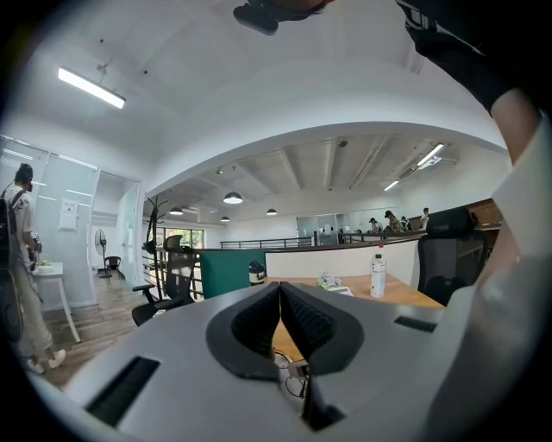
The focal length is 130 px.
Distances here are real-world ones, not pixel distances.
Prompt: How long would a straight line from the point at (210, 181) to the point at (201, 192) be? Tell me briefly.
Response: 0.94m

Prompt: How far is the point at (293, 122) located from the point at (159, 230)? Tell me briefly.
Response: Estimated: 5.73m.

Prompt: In this picture, how far from the camera is the point at (197, 142)? Tell me briefly.
Response: Roughly 1.60m.

Prompt: What depth would a depth sensor at the camera report for the point at (210, 181)? Tell me briefly.
Response: Maybe 4.20m.

Prompt: What is the range offset of the point at (159, 230) behind the point at (217, 272)? Tell me briefly.
Response: by 2.96m

Prompt: Please report the distance between the lens and the point at (293, 122). Tell me briefly.
Response: 1.15m.

Prompt: From the point at (317, 189), how far is the point at (197, 142)? Tell me briefly.
Response: Estimated: 4.84m.

Prompt: What depth would a depth sensor at the camera report for the point at (201, 192)? Tell me briefly.
Response: Maybe 4.79m.

